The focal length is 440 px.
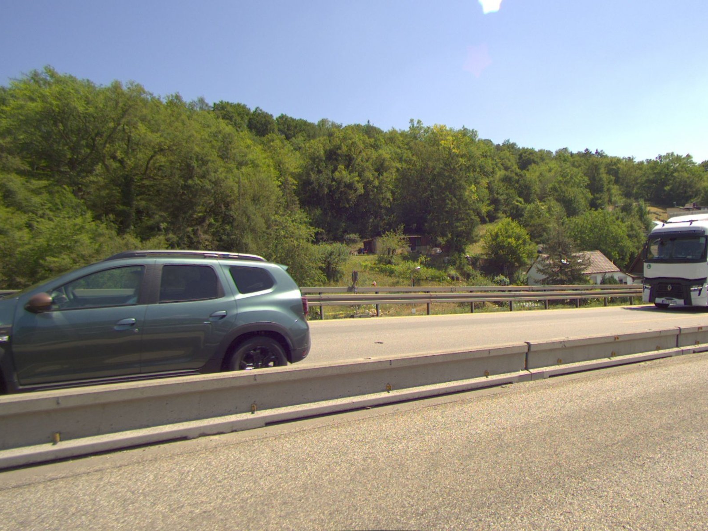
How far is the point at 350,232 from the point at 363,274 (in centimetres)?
1905

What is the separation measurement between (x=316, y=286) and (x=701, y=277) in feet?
58.3

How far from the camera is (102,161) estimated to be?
51116mm

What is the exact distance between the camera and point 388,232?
67.0m

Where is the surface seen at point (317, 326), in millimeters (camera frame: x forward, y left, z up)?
(5521, 453, -736)

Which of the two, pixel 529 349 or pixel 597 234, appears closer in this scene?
pixel 529 349

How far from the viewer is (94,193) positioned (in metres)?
51.7

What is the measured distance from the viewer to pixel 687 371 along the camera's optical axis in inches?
242

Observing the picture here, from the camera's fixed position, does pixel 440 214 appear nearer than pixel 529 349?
No

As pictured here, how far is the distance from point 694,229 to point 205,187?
165 ft

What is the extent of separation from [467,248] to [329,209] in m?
25.6

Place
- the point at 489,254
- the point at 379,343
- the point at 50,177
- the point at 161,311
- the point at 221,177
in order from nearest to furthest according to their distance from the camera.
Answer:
the point at 161,311, the point at 379,343, the point at 221,177, the point at 50,177, the point at 489,254

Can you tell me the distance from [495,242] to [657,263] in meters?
51.5

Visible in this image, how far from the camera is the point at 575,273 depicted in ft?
162

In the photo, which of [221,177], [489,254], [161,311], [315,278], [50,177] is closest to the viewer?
[161,311]

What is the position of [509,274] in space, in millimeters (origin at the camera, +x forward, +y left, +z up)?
(68948, -25141, -1426)

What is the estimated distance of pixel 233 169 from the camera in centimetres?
5600

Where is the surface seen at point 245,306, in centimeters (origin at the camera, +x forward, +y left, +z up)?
(516, 125, -46)

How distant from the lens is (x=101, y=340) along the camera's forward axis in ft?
15.9

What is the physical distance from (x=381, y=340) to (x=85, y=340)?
5.09 meters

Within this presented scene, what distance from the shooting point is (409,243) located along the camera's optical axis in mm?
74779

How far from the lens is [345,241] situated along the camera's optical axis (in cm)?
7445
